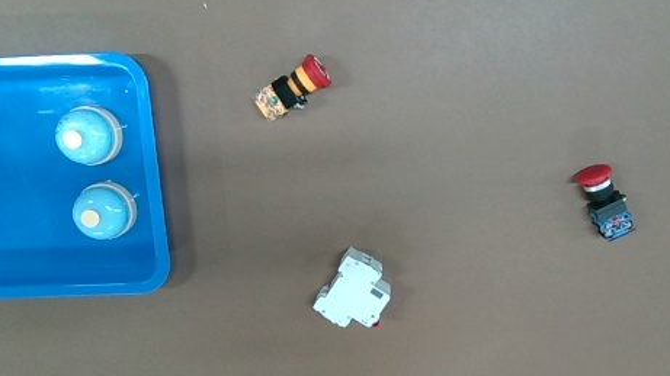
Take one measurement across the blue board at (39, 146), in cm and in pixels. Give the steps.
Actual size ≈ 25.8 cm
Endpoints: (37, 57), (44, 295)
Apparent size = √((44 − 37)² + (295 − 57)²) = 238 px
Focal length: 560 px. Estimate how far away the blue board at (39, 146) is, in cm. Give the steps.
Depth = focal length × actual size ÷ apparent size = 560 × 25.8 ÷ 238 = 60.7 cm
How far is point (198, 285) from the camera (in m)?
0.66
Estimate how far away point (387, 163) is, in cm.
62.4
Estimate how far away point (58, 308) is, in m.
0.67
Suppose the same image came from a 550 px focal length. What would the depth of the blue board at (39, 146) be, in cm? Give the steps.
Depth = focal length × actual size ÷ apparent size = 550 × 25.8 ÷ 238 = 59.6 cm
